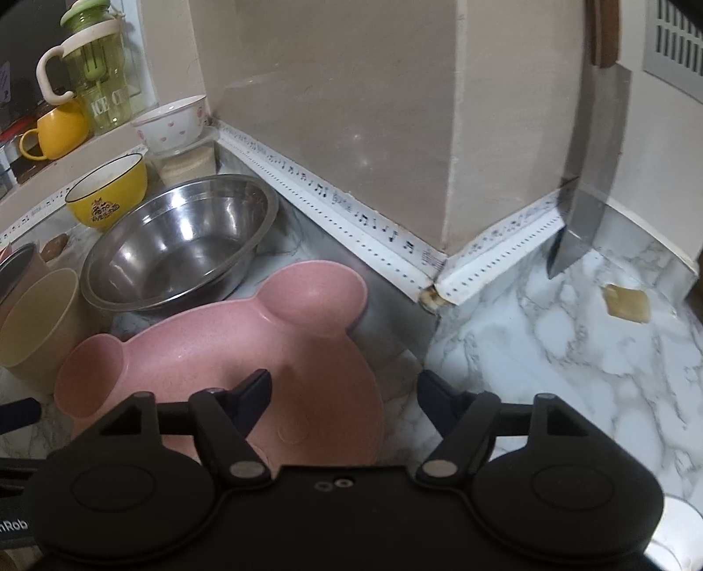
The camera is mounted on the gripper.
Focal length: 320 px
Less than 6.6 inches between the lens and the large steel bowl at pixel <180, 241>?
no
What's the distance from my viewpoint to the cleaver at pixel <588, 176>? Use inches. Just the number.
7.4
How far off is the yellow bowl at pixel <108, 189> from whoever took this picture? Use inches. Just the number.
12.0
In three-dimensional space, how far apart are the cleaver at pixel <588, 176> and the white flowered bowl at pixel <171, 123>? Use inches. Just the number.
17.4
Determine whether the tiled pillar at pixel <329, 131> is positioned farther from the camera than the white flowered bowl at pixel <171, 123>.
no
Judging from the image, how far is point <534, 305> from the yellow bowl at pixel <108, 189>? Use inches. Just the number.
18.3
